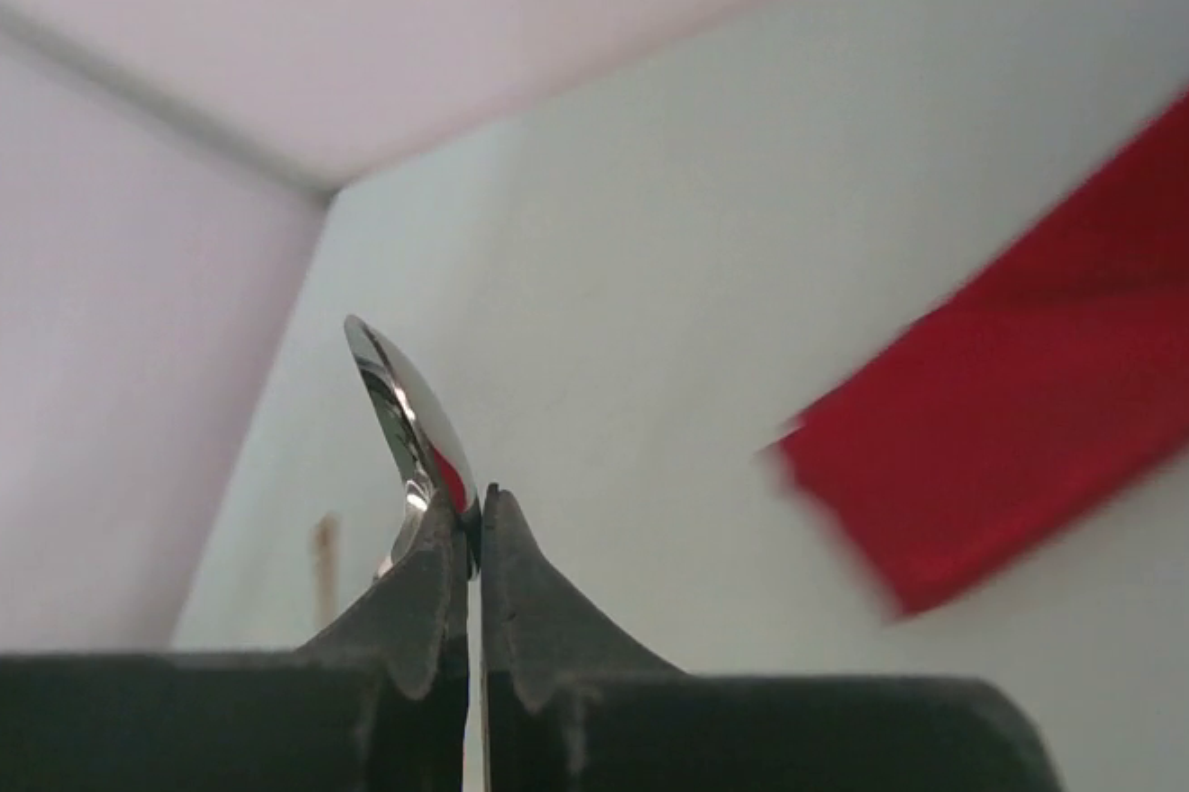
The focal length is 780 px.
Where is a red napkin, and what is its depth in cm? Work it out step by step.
Location: (1042, 389)
Endpoints: (1006, 251), (1175, 450)
Size in pixels = √((1175 - 1006)² + (450 - 251)²) = 261 px
Real size ≈ 8.5 cm
Distance = focal length · real size / size in pixels = 780 · 8.5 / 261 = 25.4 cm
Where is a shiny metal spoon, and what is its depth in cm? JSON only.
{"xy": [411, 416], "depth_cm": 13.8}
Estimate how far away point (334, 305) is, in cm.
80.5
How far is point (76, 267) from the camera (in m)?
0.84
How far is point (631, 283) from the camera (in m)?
0.45
